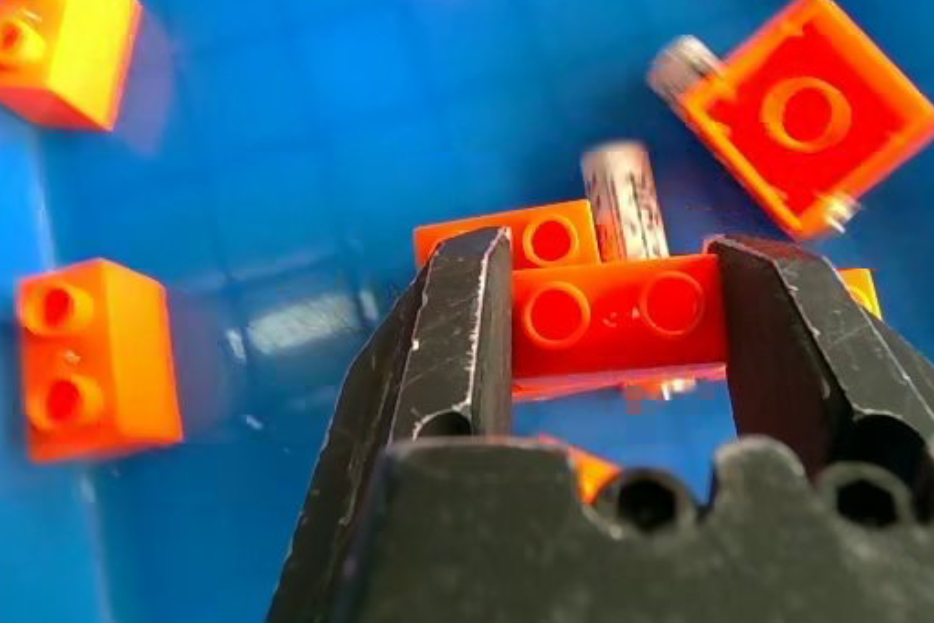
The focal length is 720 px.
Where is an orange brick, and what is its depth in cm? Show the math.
Location: (95, 322)
Opposite edges: (83, 263), (107, 453)
Span in the image = √((107 − 83)² + (453 − 263)²) = 192 px
Actual span ≈ 3.6 cm
Distance from the camera = focal length × actual span / span in the image = 720 × 3.6 / 192 = 13.5 cm
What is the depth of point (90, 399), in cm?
12.8
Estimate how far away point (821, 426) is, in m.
0.069
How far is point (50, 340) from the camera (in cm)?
13.2
